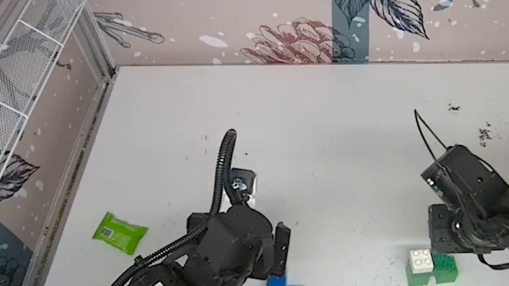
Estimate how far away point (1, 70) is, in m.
0.900
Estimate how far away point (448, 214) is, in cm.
72.3
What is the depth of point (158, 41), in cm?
122.6
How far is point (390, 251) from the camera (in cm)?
94.1
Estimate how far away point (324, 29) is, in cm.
120.2
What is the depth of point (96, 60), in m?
1.220
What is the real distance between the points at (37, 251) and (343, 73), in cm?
74.1
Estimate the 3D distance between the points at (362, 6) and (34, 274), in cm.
84.0
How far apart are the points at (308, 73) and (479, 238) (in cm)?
71.8
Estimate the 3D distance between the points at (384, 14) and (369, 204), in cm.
44.0
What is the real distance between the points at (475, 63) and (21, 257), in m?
1.042
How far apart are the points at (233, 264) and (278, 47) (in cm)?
73.9
